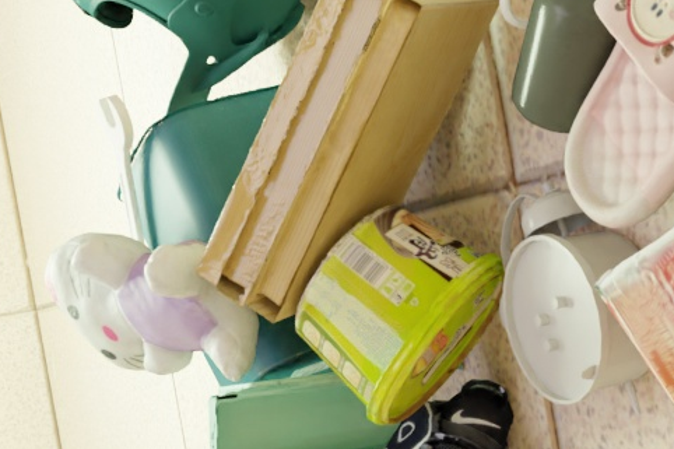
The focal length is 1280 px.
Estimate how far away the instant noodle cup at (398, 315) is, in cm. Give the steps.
Endpoints: (492, 253), (374, 423)
Real size ~ 14.6 cm
Size in pixels = sqrt((492 - 374)**2 + (423 - 253)**2) = 207 px
Distance = focal length * real size / size in pixels = 1280 * 14.6 / 207 = 90.3 cm
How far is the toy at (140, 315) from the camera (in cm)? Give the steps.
Endpoints: (52, 295), (258, 316)
Real size ~ 16.0 cm
Size in pixels = sqrt((258 - 52)**2 + (316 - 295)**2) = 207 px
Distance = focal length * real size / size in pixels = 1280 * 16.0 / 207 = 98.9 cm
